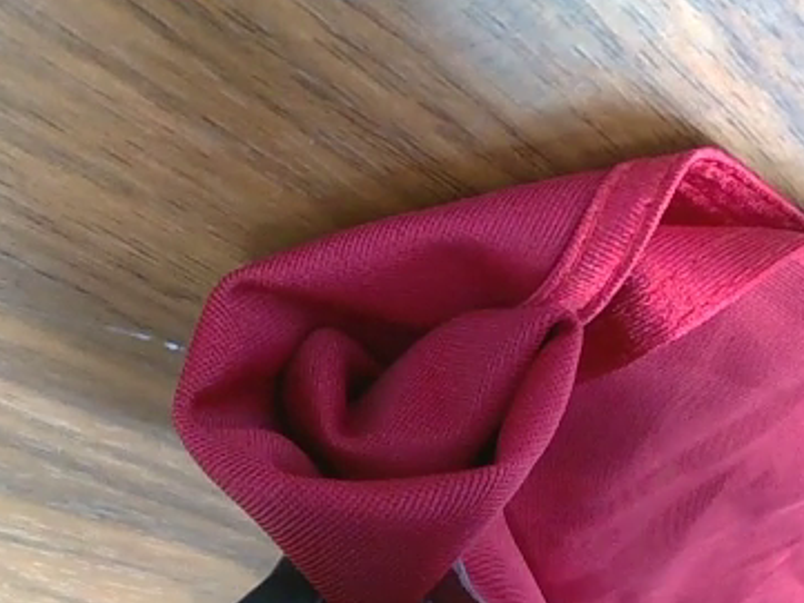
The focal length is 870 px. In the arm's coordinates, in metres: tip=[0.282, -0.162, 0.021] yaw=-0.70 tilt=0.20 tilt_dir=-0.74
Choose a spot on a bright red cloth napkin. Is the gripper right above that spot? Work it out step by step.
Bright red cloth napkin: at (695, 437)
Where the gripper would land: (372, 477)
Offset right in the picture ≈ 0.062 m
Offset up in the picture ≈ -0.002 m
Picture right, in the arm's axes = (cos(yaw), sin(yaw)) = (cos(-0.70), sin(-0.70)) = (0.765, -0.644)
Picture up, in the arm's axes = (-sin(yaw), cos(yaw)) = (0.644, 0.765)
Move = offset right × picture right + offset up × picture up = 0.062 × (0.765, -0.644) + (-0.002) × (0.644, 0.765) = (0.046, -0.041) m
Goal = tip + move = (0.282, -0.162) + (0.046, -0.041) = (0.328, -0.203) m
Distance to move = √(0.046² + (-0.041)²) = 0.062 m
Lined up (within 0.02 m)? 0.062 ≥ 0.02, so no
